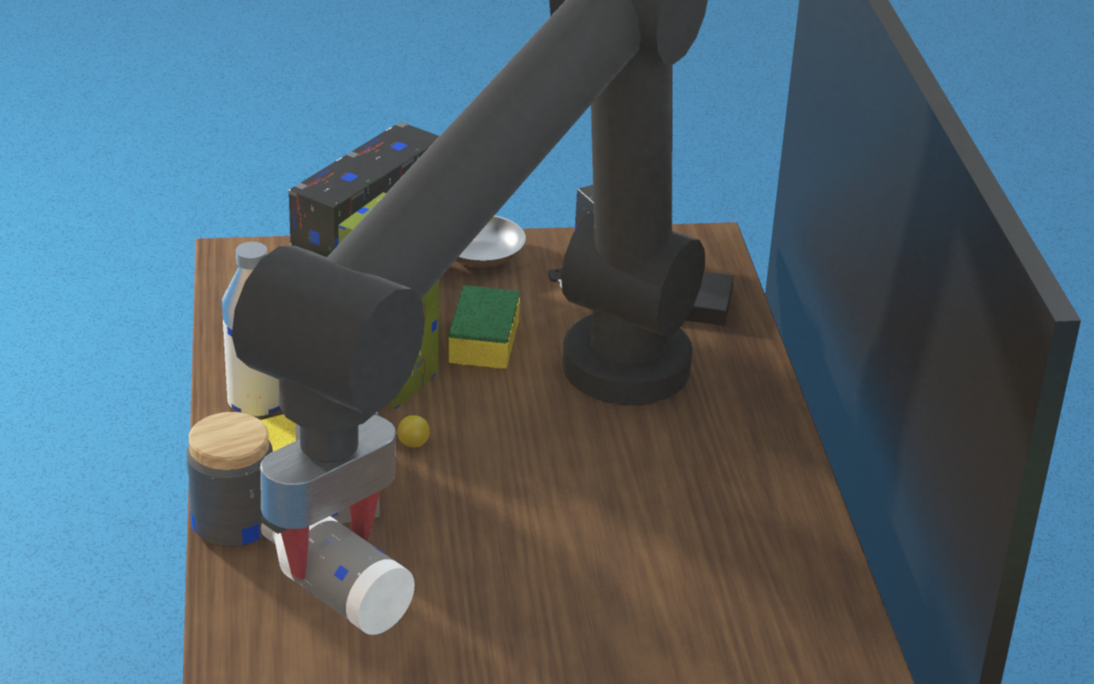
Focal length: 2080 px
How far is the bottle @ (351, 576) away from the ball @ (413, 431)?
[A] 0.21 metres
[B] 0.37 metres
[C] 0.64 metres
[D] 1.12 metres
B
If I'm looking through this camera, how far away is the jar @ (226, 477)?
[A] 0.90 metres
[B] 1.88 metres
B
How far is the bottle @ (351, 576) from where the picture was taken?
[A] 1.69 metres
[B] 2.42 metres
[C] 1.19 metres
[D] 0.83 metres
A
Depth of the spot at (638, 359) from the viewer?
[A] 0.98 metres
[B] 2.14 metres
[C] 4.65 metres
B
